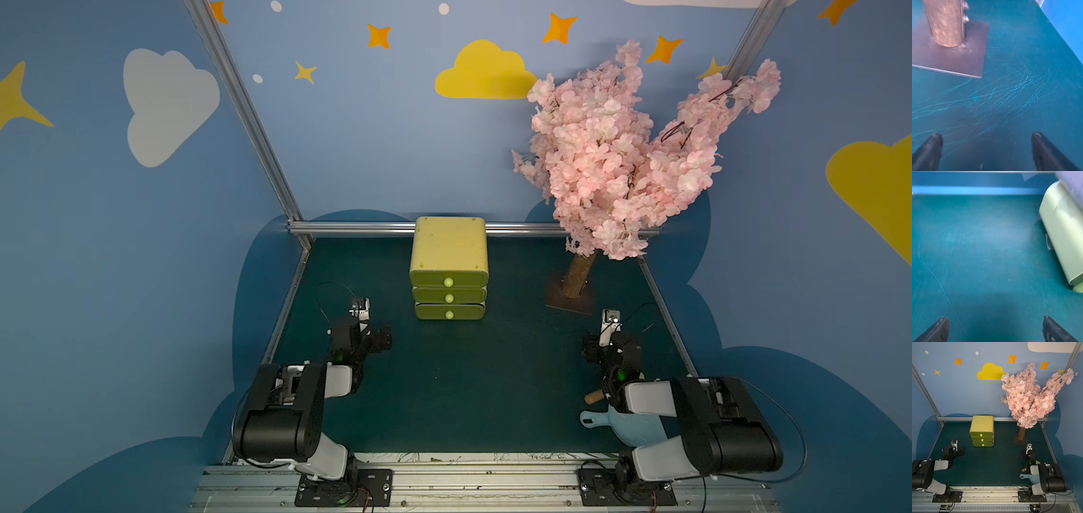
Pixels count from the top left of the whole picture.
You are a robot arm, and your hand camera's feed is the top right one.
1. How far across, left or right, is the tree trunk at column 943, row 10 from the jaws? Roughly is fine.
Close to 6 cm left.
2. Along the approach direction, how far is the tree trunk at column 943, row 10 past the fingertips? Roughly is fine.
13 cm from the fingertips.
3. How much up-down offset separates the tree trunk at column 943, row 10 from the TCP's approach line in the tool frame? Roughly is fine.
Around 9 cm up, I think.
